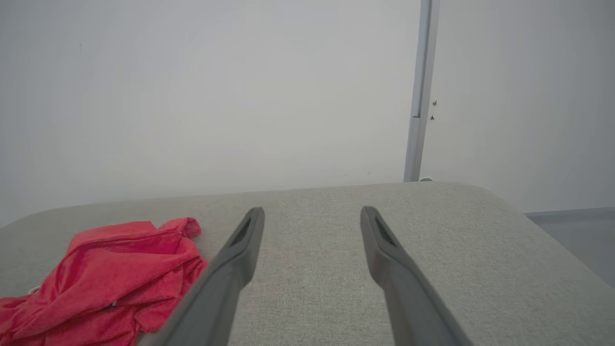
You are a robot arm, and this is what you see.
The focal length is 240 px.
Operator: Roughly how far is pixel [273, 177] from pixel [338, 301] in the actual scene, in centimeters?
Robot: It's about 44.7 cm.
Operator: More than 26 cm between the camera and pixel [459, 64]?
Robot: yep
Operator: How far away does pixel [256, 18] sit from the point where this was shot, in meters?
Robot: Approximately 0.510 m.
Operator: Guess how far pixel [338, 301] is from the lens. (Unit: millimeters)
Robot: Maybe 255 mm.
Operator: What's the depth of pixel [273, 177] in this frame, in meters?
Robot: Somewhere near 0.664 m.
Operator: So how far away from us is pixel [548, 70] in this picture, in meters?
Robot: 0.599 m from the camera.
